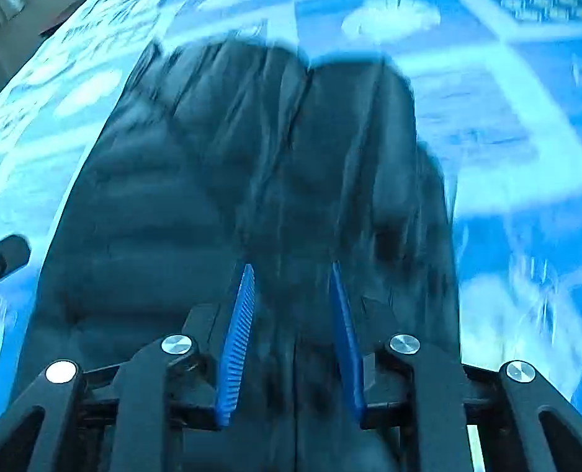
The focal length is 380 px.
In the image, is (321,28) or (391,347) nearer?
(391,347)

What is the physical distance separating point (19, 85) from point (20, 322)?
737mm

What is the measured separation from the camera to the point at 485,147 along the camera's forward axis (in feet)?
0.923

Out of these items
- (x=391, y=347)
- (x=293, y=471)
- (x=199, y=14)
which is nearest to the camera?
(x=391, y=347)

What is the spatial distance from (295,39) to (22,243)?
42.3 centimetres

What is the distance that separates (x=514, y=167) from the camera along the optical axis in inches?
10.34

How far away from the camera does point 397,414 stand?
6.9 cm

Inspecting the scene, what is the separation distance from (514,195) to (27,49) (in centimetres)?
264.9

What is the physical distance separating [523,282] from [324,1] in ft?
1.642

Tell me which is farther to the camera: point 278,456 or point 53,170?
point 53,170

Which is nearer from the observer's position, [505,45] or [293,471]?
[293,471]

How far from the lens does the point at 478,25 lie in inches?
14.92

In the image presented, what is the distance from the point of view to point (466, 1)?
41.9cm

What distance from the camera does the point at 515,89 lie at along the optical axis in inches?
12.00

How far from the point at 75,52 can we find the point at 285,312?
0.844m

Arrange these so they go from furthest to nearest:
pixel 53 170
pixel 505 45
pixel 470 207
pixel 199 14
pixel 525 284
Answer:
pixel 199 14 → pixel 53 170 → pixel 505 45 → pixel 470 207 → pixel 525 284

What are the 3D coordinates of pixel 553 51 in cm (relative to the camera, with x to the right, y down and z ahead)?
(29.9, -19.5, 31.7)

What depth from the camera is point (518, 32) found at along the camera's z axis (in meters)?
0.351

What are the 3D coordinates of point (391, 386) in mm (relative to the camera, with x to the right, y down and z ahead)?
(20, 31, 72)

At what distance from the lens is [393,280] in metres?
0.213

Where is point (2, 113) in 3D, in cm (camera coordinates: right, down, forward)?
(-64.6, -24.5, 63.7)

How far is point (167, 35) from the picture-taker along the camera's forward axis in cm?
59.3

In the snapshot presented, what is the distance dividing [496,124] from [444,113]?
1.99 inches
